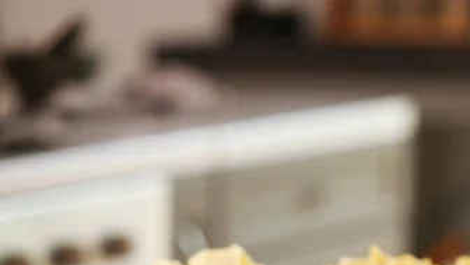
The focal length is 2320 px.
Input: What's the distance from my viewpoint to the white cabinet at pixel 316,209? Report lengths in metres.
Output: 4.7
